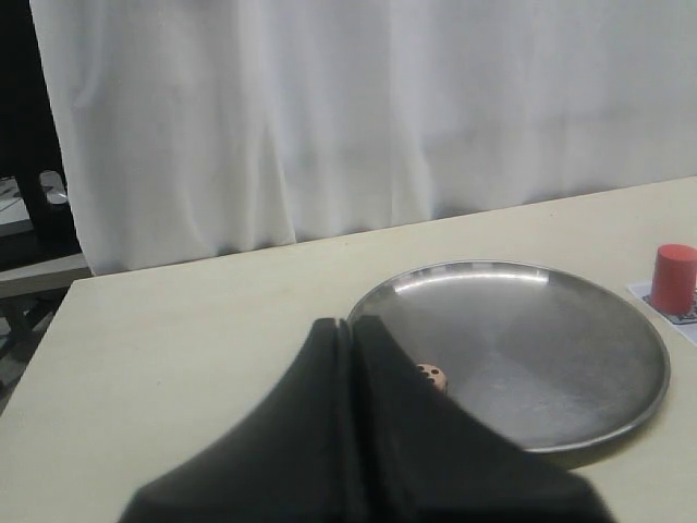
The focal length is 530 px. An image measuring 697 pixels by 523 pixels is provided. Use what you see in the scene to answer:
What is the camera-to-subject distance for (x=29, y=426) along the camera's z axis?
0.428 m

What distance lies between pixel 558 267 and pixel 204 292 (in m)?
0.390

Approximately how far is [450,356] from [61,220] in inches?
23.80

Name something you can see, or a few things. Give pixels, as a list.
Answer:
- die (435, 377)

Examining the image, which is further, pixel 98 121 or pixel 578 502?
pixel 98 121

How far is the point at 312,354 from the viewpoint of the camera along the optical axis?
97mm

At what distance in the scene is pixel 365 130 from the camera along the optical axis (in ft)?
2.173

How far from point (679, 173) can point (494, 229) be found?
1.030 ft

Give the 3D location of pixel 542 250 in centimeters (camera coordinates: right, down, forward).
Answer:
(22.7, 1.5, 62.2)

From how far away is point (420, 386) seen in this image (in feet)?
0.284

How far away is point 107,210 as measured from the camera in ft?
2.087

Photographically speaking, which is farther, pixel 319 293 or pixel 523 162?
pixel 523 162

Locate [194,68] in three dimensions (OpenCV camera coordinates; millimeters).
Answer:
(-165, -184, 587)

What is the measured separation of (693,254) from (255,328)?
402 mm

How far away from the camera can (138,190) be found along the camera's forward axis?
633 millimetres

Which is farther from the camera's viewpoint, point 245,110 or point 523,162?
point 523,162

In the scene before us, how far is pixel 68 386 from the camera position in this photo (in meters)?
0.470

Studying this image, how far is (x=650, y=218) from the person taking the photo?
0.676 metres
